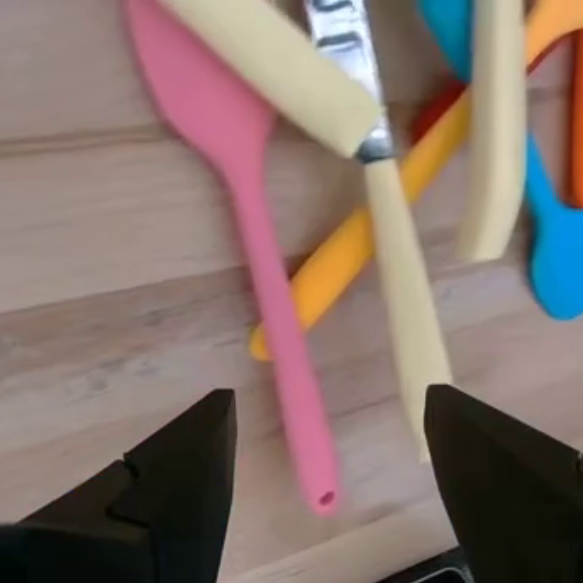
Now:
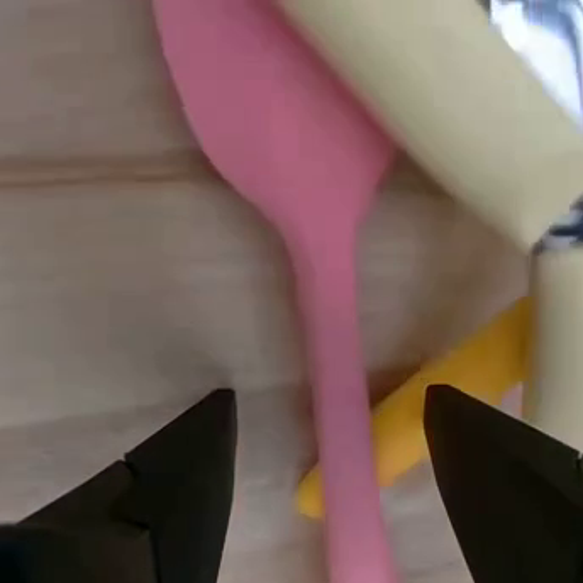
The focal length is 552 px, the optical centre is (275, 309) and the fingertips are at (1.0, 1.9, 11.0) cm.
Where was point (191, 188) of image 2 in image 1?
[165, 145]
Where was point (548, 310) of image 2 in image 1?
[374, 203]
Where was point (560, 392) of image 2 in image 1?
[394, 260]
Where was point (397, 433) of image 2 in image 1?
[306, 297]
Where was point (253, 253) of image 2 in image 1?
[204, 183]
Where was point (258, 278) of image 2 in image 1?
[208, 200]
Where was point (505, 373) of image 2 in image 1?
[361, 252]
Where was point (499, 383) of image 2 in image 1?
[358, 259]
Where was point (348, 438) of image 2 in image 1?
[277, 304]
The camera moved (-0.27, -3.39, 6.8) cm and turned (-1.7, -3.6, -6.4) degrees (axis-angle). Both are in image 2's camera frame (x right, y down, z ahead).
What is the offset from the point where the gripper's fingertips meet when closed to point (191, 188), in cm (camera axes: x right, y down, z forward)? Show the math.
Match in image 1: (165, 145)
Lens distortion: small
Corrected for the turn = (165, 145) rotated by (1.7, 3.6, 6.4) degrees = (220, 119)
Disparity in y = 119 - 188 = -69 px
Pixels from centre = 119 - 309 = -190 px
Depth = (focal length × move down - pixels from centre × move ahead) / disparity = (552 × (-3.39) - (-190) × 6.8) / (-69) = (-1871.28 - (-1292)) / (-69) = -579.28 / (-69) = 8.4 cm
Right of the camera = (x - centre x) × depth / focal length = (191 - 275) × 8.4 / 552 = -1.3 cm
Down from the camera = (y - centre y) × depth / focal length = (188 - 309) × 8.4 / 552 = -1.8 cm
Offset = (right, down, depth) - fingertips = (-1.3, -1.8, 8.4) - (1.0, 1.9, 11.0) = (-2.3, -3.7, -2.6) cm
Would the fingertips close on that exact spot? no
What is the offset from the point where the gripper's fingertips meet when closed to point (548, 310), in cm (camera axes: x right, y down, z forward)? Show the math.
Match in image 1: (374, 203)
Lens distortion: small
Corrected for the turn = (374, 203) rotated by (1.7, 3.6, 6.4) degrees = (423, 198)
Disparity in x = 423 - 548 = -125 px
Pixels from centre = 423 - 275 = 148 px
Depth = (focal length × move right - pixels from centre × move ahead) / disparity = (552 × (-0.27) - 148 × 6.8) / (-125) = (-149.04 - 1006.4) / (-125) = -1155.44 / (-125) = 9.2 cm
Right of the camera = (x - centre x) × depth / focal length = (548 - 275) × 9.2 / 552 = 4.5 cm
Down from the camera = (y - centre y) × depth / focal length = (310 - 309) × 9.2 / 552 = 0.0 cm
Offset = (right, down, depth) - fingertips = (4.5, 0.0, 9.2) - (1.0, 1.9, 11.0) = (3.5, -1.9, -1.8) cm
Would the fingertips close on that exact spot? no
